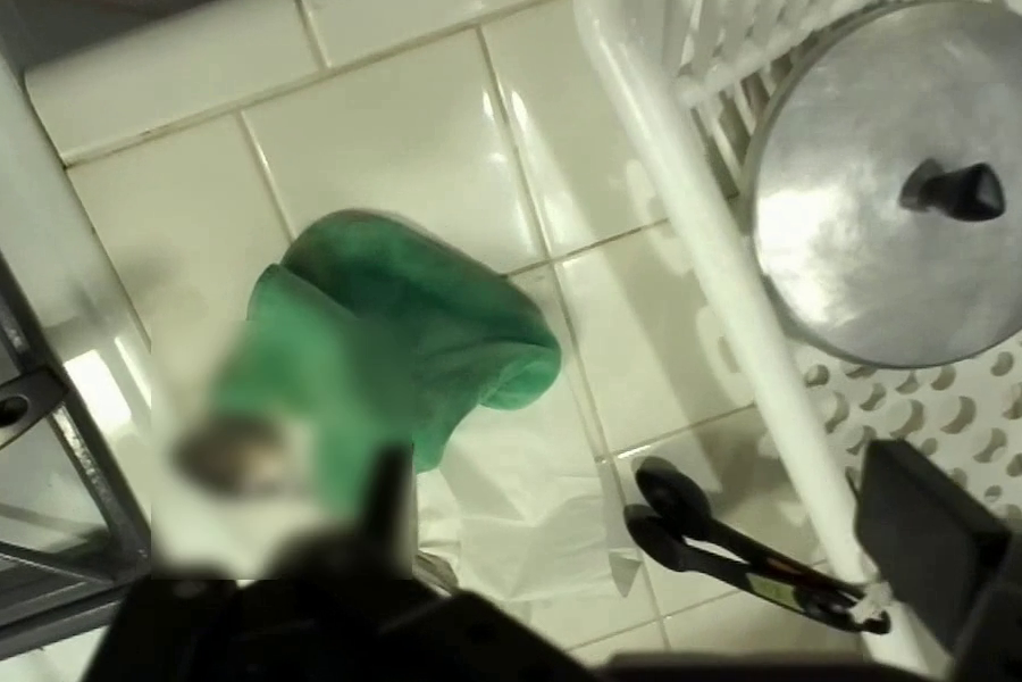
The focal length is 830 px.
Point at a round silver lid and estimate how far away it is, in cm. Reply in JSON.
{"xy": [937, 181], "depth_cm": 34.3}
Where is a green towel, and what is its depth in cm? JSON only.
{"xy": [437, 319], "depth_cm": 40.4}
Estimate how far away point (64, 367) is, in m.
0.403
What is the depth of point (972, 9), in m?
0.335
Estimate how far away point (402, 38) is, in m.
0.370
